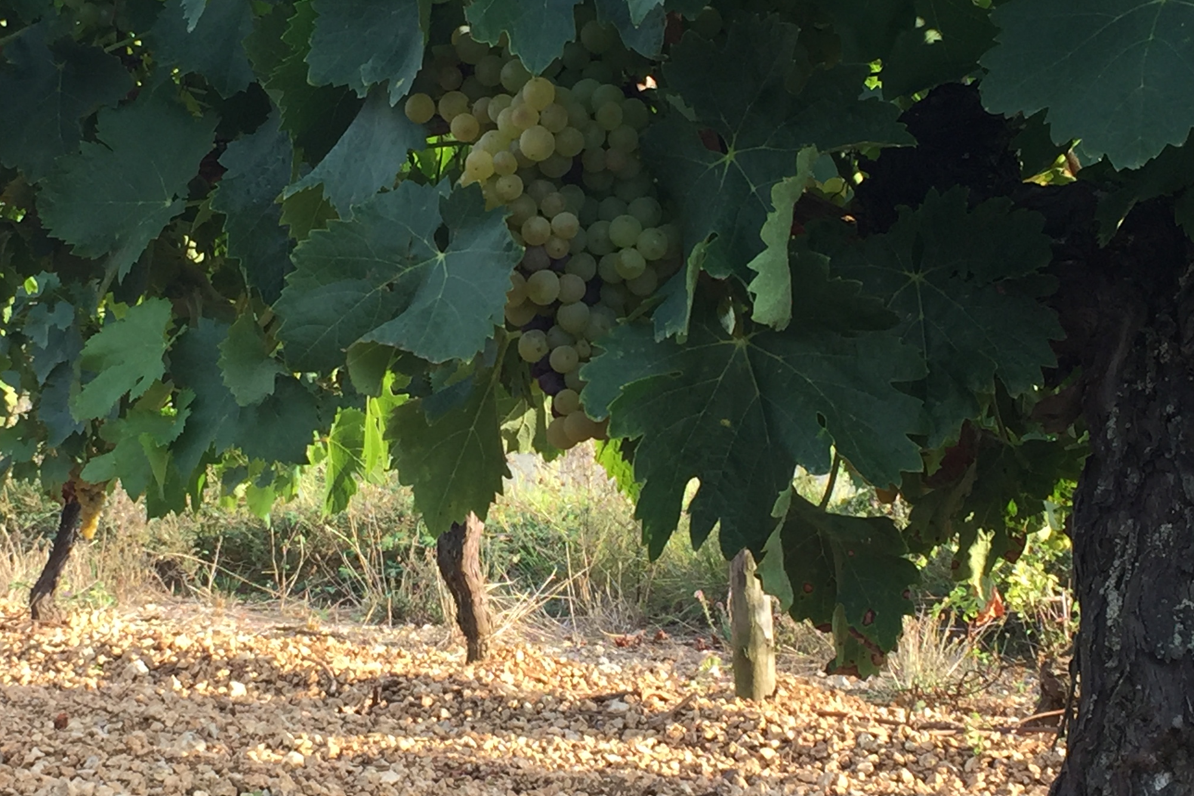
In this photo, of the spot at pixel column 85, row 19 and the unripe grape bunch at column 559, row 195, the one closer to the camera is the unripe grape bunch at column 559, row 195.
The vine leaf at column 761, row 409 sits 98.5 centimetres from the camera.
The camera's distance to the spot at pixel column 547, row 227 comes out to 101.0 centimetres.
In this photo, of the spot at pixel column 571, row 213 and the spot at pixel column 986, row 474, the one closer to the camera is the spot at pixel column 571, row 213.
